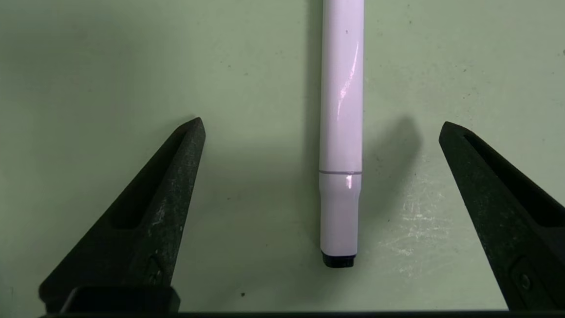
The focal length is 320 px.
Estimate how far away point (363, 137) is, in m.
0.13
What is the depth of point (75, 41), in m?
0.12
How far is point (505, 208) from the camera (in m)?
0.08
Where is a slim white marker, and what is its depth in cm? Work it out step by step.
Location: (342, 231)
Edges: (321, 116), (362, 117)
Size in pixels = √((362 − 321)² + (117 − 116)²) = 41 px
Real size ≈ 1.6 cm
Distance = focal length × real size ÷ size in pixels = 320 × 1.6 ÷ 41 = 12.5 cm
